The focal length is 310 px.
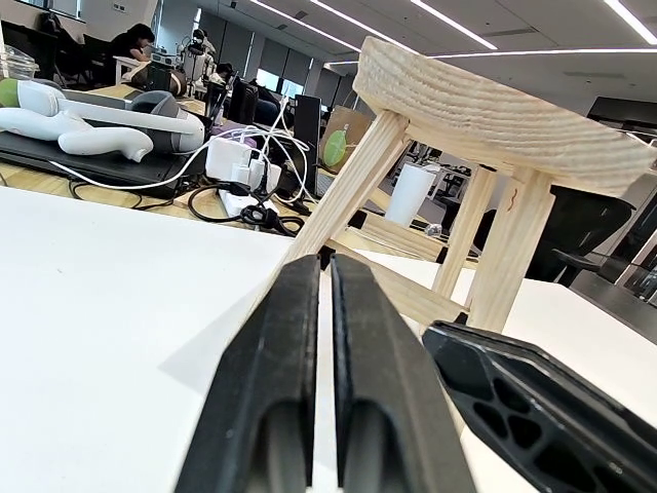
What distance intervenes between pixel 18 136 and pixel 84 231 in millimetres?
286

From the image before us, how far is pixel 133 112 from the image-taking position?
555mm

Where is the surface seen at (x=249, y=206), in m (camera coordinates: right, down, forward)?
(-0.129, -0.081, 0.527)

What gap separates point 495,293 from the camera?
0.158 m

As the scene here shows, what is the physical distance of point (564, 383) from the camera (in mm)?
71

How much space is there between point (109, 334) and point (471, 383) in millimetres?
262

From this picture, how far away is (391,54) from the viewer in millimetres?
145

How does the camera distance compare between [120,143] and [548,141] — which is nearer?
[548,141]

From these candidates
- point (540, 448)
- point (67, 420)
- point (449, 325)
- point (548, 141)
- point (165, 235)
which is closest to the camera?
point (540, 448)

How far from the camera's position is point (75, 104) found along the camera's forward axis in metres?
0.503

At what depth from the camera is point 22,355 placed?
0.664 ft

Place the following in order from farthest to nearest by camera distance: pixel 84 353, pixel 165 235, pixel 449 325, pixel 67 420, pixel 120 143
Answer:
pixel 120 143, pixel 165 235, pixel 84 353, pixel 67 420, pixel 449 325

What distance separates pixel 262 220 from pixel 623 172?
465 mm

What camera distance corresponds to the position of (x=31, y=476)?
0.151 metres

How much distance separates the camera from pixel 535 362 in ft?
0.250

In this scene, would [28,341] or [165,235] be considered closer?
[28,341]

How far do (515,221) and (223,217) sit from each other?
468 millimetres

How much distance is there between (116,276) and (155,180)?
26.5 centimetres

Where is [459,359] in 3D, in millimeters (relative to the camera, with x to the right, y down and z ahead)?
(37, 29, 87)

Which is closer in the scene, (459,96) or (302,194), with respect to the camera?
(459,96)

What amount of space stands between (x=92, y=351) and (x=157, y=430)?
8.1cm

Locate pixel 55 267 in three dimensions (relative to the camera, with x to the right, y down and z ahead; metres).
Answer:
(-0.247, 0.012, 0.284)

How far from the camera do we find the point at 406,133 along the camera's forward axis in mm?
165
